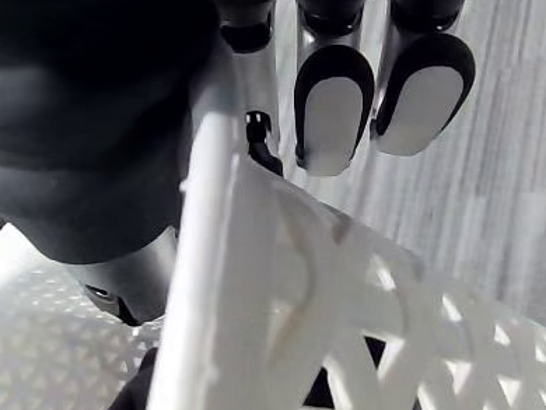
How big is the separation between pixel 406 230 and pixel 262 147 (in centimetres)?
78.7

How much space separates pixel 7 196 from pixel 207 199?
0.032 metres

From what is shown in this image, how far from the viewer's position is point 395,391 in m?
0.069

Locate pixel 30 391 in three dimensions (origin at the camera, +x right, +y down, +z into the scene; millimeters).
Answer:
(-121, 92, 206)

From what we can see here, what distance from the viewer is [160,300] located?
104 mm

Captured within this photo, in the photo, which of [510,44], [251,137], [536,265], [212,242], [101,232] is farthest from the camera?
[510,44]

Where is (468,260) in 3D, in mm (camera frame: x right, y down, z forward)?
(335, 96, 732)

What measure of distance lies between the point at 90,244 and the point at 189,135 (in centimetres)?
3.0

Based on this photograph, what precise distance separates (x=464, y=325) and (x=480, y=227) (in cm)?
71.5

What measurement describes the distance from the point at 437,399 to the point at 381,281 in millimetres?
24

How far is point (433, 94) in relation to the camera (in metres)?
0.115

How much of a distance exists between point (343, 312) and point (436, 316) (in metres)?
0.029

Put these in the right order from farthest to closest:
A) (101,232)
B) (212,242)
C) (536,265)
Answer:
(536,265)
(101,232)
(212,242)

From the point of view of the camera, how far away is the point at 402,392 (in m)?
0.071

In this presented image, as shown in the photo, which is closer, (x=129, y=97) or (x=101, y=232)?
(x=129, y=97)

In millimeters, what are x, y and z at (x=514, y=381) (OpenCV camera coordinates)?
(59, 43, 104)

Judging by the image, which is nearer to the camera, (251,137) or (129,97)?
(129,97)

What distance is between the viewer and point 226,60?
67 mm

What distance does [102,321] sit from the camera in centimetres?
23.6

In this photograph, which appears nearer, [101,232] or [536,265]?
[101,232]

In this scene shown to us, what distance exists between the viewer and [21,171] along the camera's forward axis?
2.37 inches

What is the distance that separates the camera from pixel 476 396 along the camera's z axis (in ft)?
0.288

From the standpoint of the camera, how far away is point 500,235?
704 millimetres
